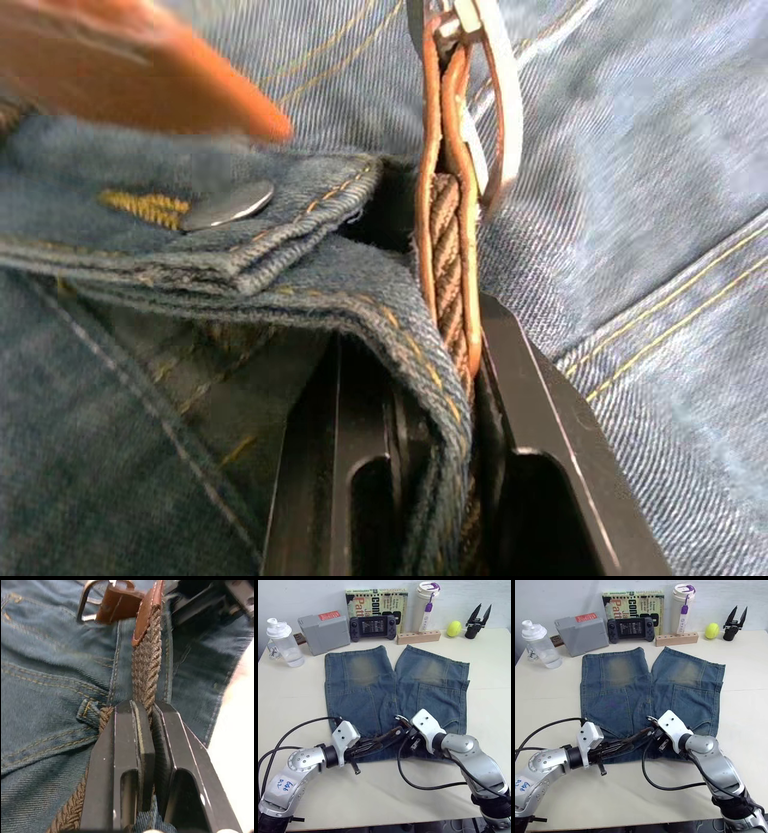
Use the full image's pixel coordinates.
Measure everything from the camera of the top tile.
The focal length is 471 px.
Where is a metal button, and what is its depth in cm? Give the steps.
Pixel: (228, 205)
Edges: (179, 221), (275, 190)
Size in the image = sqrt((275 - 179)^2 + (221 - 190)^2) = 101 px
Actual size ≈ 1.8 cm
Distance = focal length * actual size / size in the image = 471 * 1.8 / 101 = 8.4 cm
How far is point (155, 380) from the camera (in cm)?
8.7
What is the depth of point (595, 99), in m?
0.12
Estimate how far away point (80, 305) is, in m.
0.09
